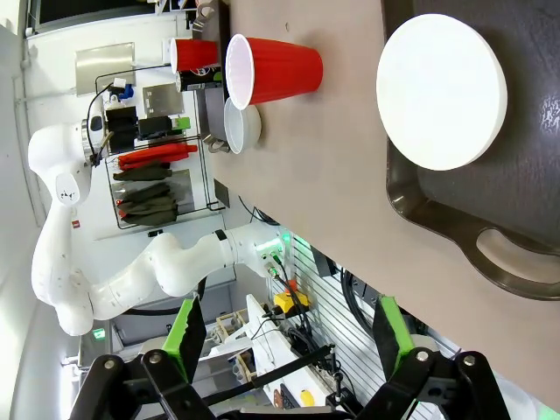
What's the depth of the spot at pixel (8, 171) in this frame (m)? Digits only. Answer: 2.30
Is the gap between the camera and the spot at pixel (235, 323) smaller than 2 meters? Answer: No
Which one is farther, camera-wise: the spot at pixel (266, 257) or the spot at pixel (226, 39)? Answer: spot at pixel (266, 257)
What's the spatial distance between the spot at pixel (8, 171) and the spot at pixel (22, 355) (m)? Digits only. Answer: 1.77
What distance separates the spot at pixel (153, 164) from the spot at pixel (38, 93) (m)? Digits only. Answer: 1.71
